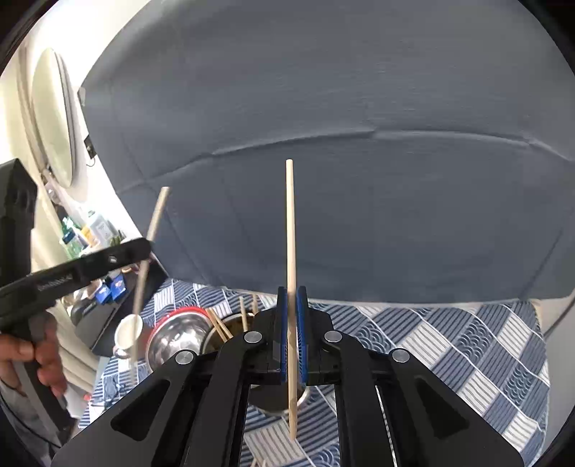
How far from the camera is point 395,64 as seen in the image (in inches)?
5.69

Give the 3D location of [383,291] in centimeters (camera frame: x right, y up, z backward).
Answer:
(17.4, -9.2, -35.8)

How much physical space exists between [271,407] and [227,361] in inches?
11.16

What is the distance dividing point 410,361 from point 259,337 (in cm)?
5.5

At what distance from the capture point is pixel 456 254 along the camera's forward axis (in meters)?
0.256

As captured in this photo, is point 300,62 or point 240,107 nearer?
point 300,62

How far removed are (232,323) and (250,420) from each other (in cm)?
19.2

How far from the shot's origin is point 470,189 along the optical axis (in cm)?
19.2

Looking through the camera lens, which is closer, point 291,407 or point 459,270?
point 291,407

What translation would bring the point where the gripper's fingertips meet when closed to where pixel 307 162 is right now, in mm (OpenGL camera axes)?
(25, 127, -122)

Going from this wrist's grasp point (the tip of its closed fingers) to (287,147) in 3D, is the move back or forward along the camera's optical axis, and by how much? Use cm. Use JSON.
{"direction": "forward", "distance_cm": 11.6}

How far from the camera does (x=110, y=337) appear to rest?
0.414 metres

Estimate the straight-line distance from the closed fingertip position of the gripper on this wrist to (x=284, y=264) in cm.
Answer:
26.2

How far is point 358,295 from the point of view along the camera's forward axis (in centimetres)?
38.7

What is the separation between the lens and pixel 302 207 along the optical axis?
0.973ft

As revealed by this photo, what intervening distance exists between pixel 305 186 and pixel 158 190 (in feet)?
0.950

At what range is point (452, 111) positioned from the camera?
0.489ft

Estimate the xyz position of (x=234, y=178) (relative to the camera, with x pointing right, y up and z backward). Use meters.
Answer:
(-0.073, 0.086, -0.299)

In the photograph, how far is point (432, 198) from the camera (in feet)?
0.728

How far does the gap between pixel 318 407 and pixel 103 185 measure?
718 mm

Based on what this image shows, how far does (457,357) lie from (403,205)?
283 mm

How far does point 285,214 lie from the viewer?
314mm

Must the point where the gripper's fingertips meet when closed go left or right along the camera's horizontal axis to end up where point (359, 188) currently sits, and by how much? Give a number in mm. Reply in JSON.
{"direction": "right", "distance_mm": 88}

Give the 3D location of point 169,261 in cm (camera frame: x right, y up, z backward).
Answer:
(-32.4, -6.2, -55.5)

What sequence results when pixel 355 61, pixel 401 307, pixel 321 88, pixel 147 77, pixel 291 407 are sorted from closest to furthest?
pixel 291 407, pixel 355 61, pixel 321 88, pixel 147 77, pixel 401 307

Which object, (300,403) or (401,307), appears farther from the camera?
(401,307)

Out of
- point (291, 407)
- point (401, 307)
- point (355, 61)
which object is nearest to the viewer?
point (291, 407)
